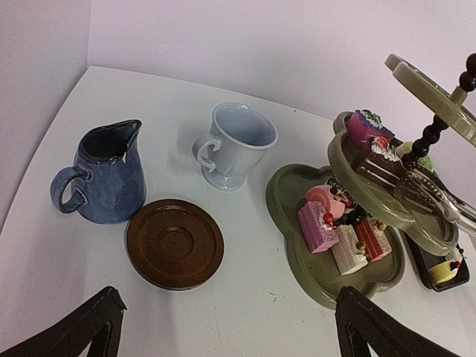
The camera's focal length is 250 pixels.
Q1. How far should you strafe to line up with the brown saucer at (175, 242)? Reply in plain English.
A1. That's 62 millimetres to the left.

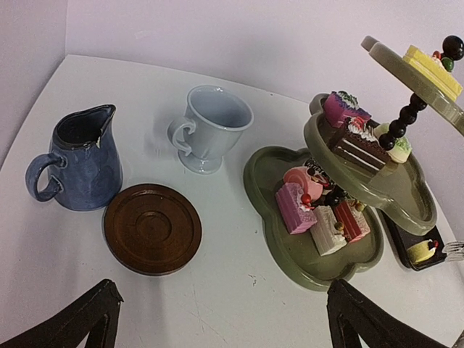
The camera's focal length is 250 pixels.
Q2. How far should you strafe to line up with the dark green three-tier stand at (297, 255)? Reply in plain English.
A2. That's 97 millimetres to the right.

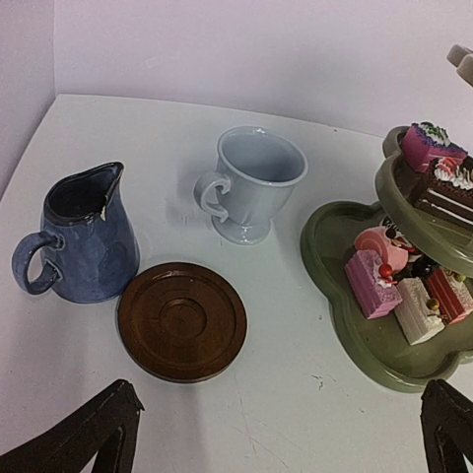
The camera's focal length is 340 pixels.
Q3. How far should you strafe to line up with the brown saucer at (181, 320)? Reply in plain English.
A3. That's 84 millimetres to the left.

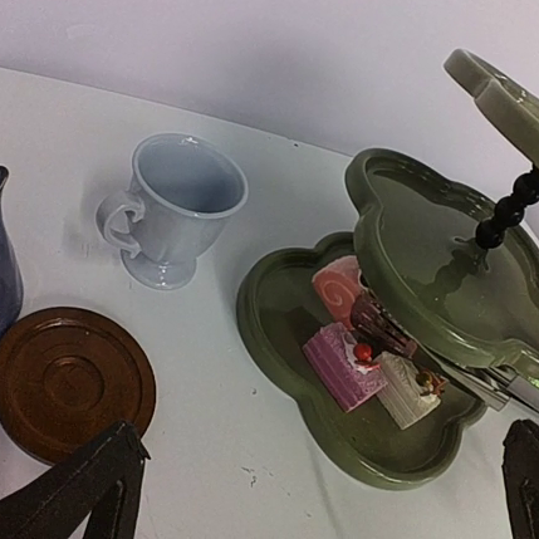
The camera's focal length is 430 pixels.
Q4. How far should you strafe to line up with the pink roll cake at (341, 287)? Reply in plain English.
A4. That's 12 millimetres to the right.

